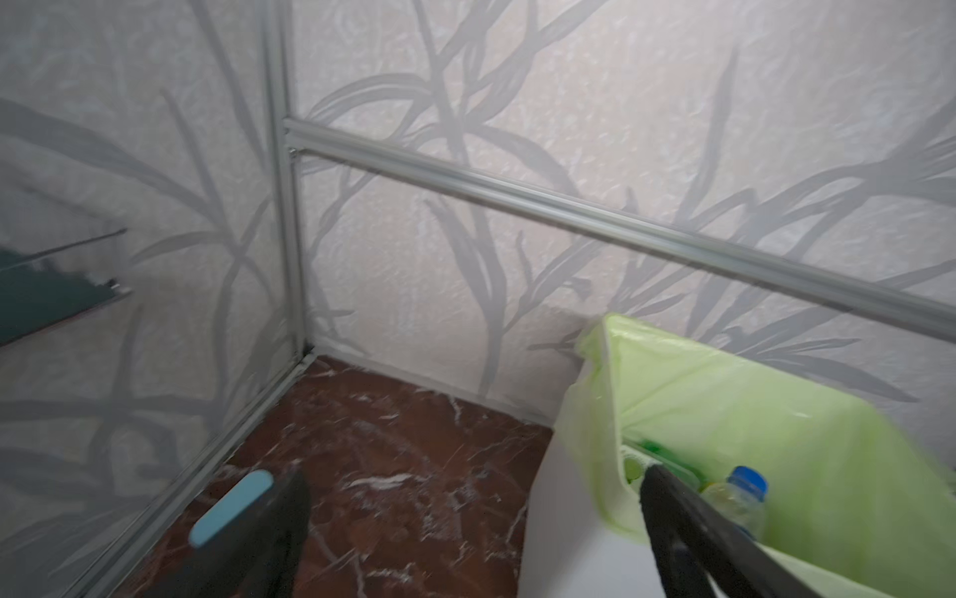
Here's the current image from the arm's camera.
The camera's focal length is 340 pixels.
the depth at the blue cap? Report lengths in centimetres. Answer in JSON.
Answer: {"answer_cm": 33.9}
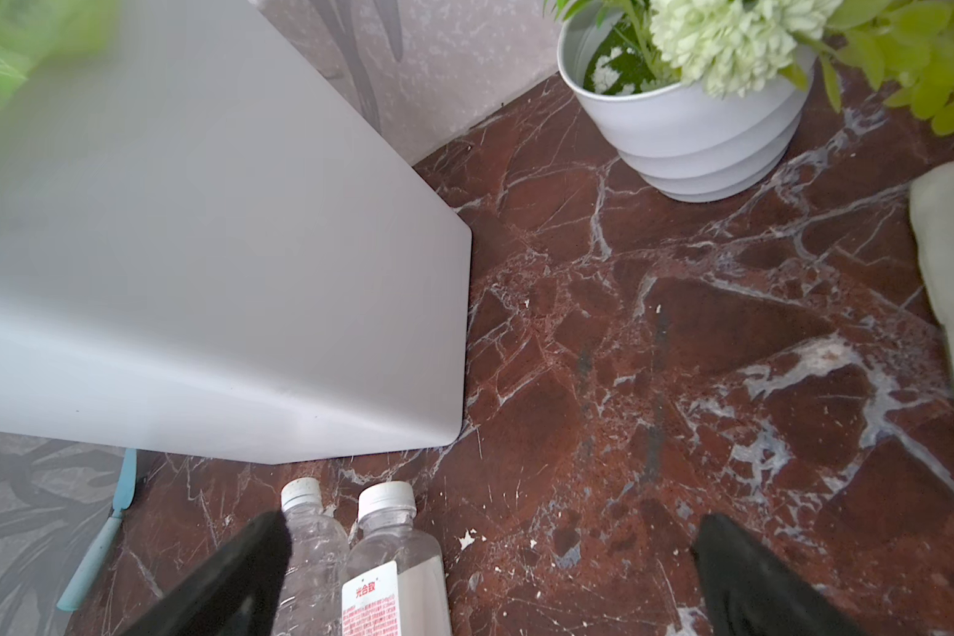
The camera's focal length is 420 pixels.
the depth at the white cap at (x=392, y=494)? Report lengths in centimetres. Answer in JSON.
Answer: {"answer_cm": 29.4}
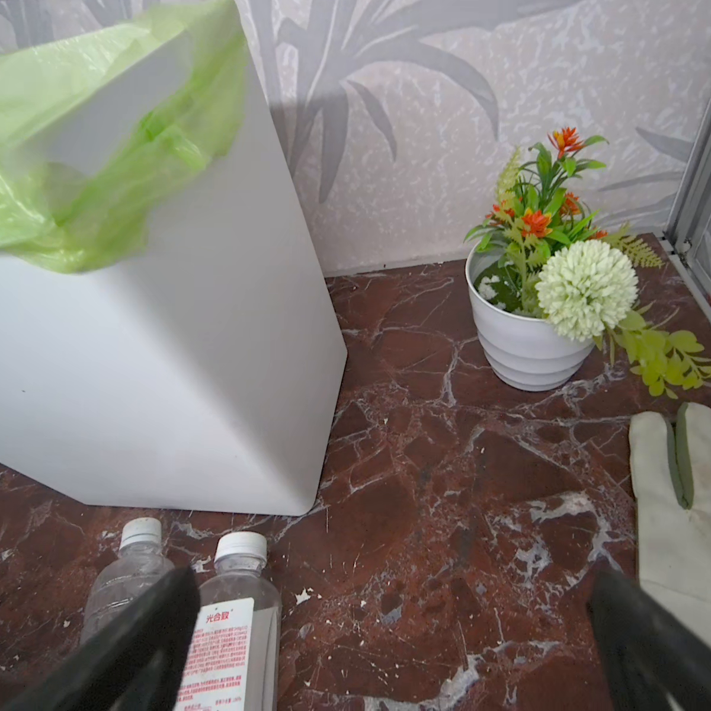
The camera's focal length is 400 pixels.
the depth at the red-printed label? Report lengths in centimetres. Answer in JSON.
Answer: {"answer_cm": 28.1}
